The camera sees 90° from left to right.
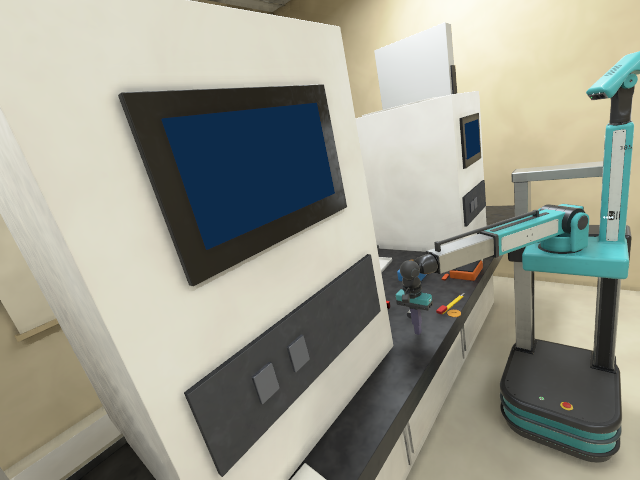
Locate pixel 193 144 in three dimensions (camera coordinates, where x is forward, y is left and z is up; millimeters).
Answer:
(580, 231, 174)

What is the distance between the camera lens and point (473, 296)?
4.875 feet

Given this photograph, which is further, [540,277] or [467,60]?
[540,277]

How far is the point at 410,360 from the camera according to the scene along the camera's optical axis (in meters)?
1.146

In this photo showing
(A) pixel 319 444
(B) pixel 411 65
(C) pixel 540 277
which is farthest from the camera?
(C) pixel 540 277

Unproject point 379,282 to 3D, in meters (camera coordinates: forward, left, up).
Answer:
(1.137, -0.213, -0.152)

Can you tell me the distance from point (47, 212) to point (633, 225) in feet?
11.277

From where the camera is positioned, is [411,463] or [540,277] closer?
[411,463]

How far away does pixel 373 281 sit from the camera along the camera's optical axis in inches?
42.49

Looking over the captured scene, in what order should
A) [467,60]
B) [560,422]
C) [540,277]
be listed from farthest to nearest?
[540,277] > [467,60] > [560,422]

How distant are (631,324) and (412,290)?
7.186ft

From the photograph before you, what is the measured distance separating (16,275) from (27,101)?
8.098 feet

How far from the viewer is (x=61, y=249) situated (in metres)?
0.504

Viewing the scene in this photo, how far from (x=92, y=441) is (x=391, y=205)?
1.857 meters

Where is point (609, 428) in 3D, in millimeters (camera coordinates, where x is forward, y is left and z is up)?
(1380, -1256, -818)

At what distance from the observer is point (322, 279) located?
2.949 feet

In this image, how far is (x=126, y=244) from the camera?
1.710 ft

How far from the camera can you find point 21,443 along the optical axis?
2265 millimetres

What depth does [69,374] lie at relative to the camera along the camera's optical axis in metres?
2.456

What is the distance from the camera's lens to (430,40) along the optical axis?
2.259m

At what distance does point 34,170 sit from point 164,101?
21.7 centimetres

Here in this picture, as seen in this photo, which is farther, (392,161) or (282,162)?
(392,161)

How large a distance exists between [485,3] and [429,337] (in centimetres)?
273.4
